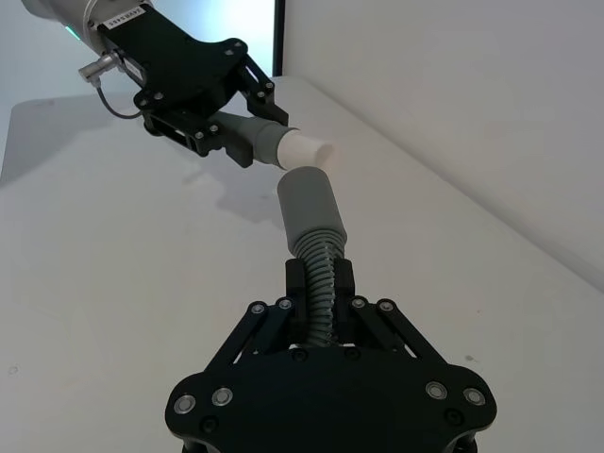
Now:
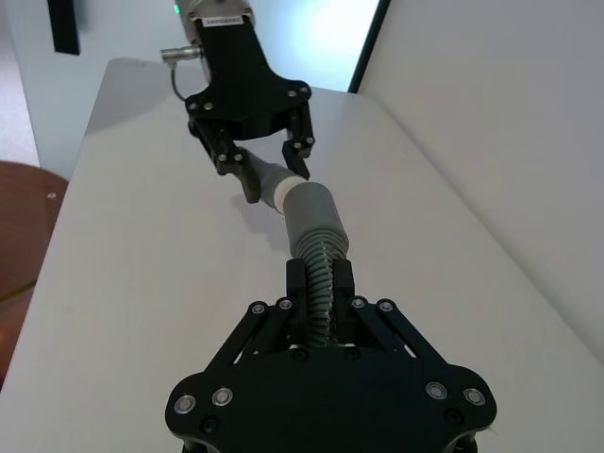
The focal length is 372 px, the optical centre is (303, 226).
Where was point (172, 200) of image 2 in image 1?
[110, 225]
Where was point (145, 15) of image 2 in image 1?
[44, 52]
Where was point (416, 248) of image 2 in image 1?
[367, 203]
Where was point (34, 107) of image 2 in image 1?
out of view
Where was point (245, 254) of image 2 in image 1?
[197, 255]
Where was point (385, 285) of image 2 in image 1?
hidden
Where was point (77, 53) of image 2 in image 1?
out of view
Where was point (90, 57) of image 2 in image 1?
out of view
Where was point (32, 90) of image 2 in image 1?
out of view
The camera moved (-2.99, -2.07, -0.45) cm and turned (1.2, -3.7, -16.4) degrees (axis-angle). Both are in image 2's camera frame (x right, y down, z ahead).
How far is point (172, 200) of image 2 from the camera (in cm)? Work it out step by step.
Same point in image 1: (110, 225)
Lens distortion: small
Without the rotation = (110, 225) rotated by (-1.2, 3.7, 16.4) degrees = (146, 183)
Disparity in x = 146 − 172 = -26 px
Pixels from centre = 146 − 303 = -157 px
Depth = (focal length × move right − pixels from centre × move ahead) / disparity = (372 × (-2.99) − (-157) × (-0.45)) / (-26) = (-1112.28 − 70.65) / (-26) = -1182.93 / (-26) = 45.5 cm
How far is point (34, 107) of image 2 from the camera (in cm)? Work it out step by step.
Same point in image 1: out of view, so can't triangulate
Depth ≈ 138.1 cm
